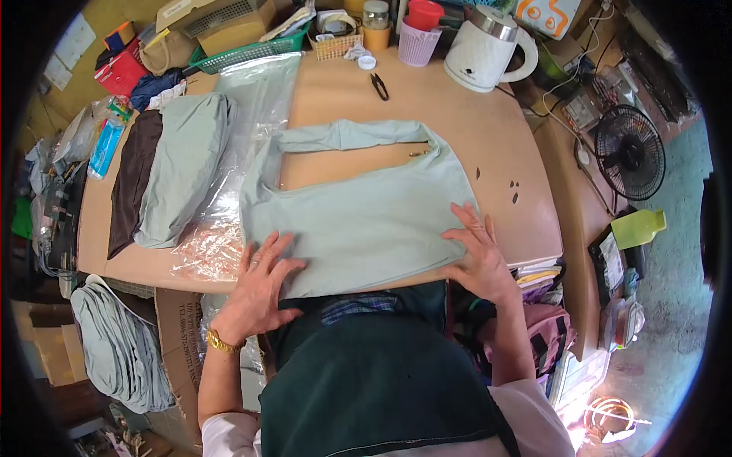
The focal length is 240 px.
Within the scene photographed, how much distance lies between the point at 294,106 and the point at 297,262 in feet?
1.06

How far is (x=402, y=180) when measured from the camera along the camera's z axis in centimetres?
38.1

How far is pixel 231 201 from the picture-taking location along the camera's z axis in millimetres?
378

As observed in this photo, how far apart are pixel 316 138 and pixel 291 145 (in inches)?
1.81

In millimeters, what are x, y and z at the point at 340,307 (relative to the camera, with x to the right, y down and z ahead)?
(-38, 134, 399)

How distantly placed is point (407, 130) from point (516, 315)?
14.00 inches

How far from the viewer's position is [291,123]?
417 mm

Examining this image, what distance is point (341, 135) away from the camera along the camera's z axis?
38.5 cm

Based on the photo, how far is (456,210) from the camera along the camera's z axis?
13.57 inches

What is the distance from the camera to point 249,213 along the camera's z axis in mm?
353

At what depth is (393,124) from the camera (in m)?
0.38

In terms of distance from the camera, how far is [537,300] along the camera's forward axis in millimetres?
489

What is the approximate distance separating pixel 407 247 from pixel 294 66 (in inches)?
19.18

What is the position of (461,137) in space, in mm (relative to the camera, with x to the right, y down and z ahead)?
(203, -194, 422)

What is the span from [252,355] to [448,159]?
2.692ft

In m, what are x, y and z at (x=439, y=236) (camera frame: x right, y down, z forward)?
(0.122, 0.007, 0.361)

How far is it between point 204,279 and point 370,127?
40.3 cm

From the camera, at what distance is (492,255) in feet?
0.97
